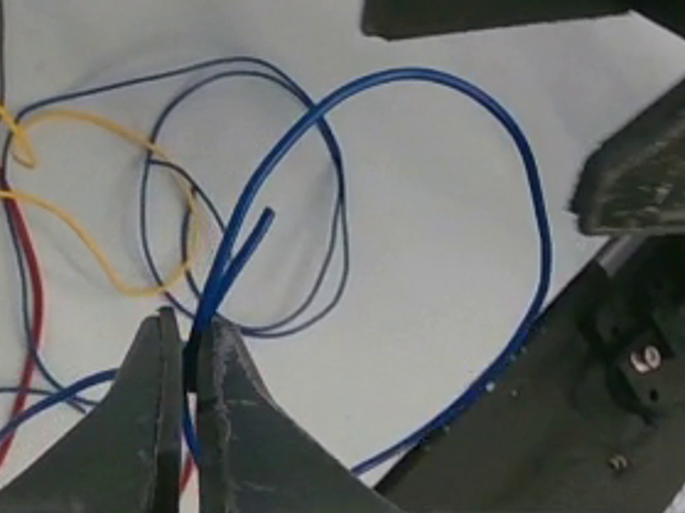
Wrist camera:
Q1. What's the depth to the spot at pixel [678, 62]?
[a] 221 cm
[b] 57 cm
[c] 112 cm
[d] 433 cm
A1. [b] 57 cm

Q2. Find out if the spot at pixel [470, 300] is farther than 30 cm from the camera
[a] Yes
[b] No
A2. [a] Yes

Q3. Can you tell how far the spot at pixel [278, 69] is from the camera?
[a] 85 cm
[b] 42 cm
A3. [b] 42 cm

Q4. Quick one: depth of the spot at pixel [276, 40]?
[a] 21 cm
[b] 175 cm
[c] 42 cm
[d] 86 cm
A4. [c] 42 cm

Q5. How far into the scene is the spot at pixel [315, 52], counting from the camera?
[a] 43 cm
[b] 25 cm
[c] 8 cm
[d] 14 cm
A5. [a] 43 cm

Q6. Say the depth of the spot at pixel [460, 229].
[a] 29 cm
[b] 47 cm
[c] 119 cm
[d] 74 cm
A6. [b] 47 cm

